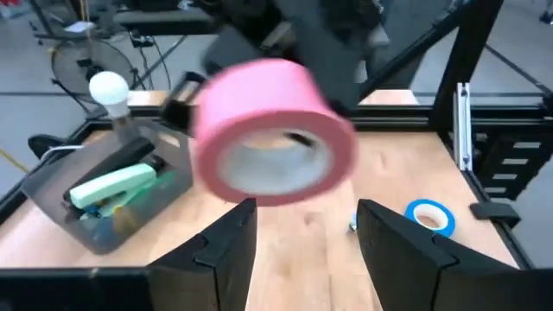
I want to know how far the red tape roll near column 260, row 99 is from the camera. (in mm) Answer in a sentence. Looking through the camera, the red tape roll near column 260, row 99 is about 86 mm away.
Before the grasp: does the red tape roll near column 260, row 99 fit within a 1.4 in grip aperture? No
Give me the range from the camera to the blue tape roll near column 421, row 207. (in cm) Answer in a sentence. The depth of the blue tape roll near column 421, row 207 is 38.2 cm.
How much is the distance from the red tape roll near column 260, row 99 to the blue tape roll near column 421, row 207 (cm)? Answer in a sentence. A straight line from the red tape roll near column 260, row 99 to the blue tape roll near column 421, row 207 would be 36.9 cm long.
